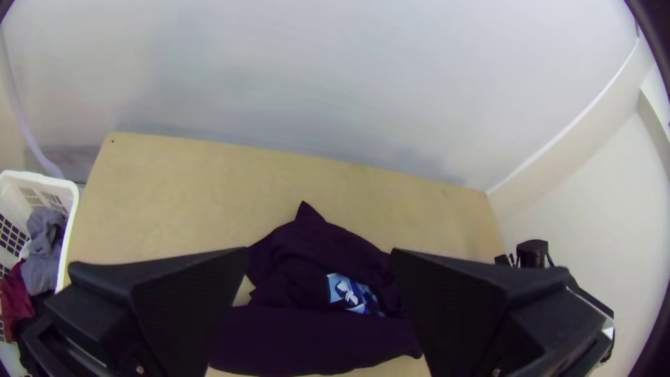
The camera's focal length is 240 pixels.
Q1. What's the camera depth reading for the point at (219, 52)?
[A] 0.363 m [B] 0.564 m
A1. A

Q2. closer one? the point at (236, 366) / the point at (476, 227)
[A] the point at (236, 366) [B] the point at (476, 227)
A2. A

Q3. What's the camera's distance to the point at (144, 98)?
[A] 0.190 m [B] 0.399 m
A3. B

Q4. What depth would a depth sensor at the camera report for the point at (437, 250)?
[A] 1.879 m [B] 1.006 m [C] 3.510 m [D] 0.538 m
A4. D

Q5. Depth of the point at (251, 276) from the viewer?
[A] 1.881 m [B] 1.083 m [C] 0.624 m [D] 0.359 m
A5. D

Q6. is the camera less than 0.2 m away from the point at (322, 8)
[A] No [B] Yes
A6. A

